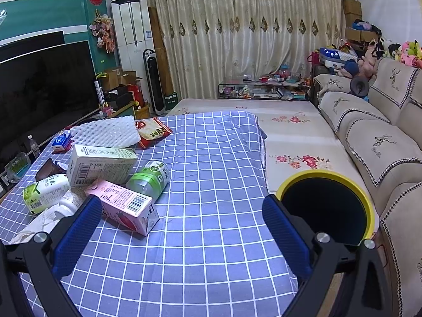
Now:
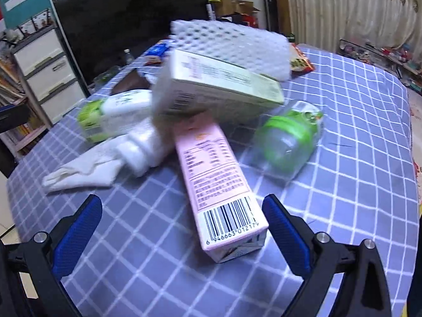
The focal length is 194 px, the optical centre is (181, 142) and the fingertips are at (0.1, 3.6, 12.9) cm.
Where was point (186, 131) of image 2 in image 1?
[93, 189]
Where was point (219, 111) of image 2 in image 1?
[106, 177]
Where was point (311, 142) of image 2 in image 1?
[157, 181]
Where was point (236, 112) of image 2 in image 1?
[113, 174]
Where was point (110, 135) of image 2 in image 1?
[46, 207]
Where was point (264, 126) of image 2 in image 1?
[130, 179]
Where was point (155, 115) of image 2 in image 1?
[72, 186]
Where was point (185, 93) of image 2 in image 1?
[84, 164]
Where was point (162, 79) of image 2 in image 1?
[71, 160]
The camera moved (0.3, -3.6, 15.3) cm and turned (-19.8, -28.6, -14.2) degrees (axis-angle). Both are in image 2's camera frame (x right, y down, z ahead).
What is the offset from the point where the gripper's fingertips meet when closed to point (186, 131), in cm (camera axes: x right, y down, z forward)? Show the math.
In image 1: (93, 189)
Lens distortion: too large to triangulate
Estimated depth ≈ 16.7 cm
Right of the camera = (x - centre x) · depth / focal length = (186 - 181) · 16.7 / 194 = 0.4 cm
Down from the camera = (y - centre y) · depth / focal length = (131 - 142) · 16.7 / 194 = -0.9 cm
Offset = (right, down, depth) - fingertips = (0.4, -0.9, 16.7) - (0.1, 3.6, 12.9) = (0.3, -4.5, 3.8) cm
Would closing now pinch that exact spot? no
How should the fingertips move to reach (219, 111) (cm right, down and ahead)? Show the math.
In image 1: (106, 177)
Lens distortion: too large to triangulate
Estimated depth ≈ 18.5 cm
Right of the camera = (x - centre x) · depth / focal length = (219 - 181) · 18.5 / 194 = 3.6 cm
Down from the camera = (y - centre y) · depth / focal length = (111 - 142) · 18.5 / 194 = -3.0 cm
Offset = (right, down, depth) - fingertips = (3.6, -3.0, 18.5) - (0.1, 3.6, 12.9) = (3.5, -6.6, 5.6) cm
Would closing now pinch that exact spot? no
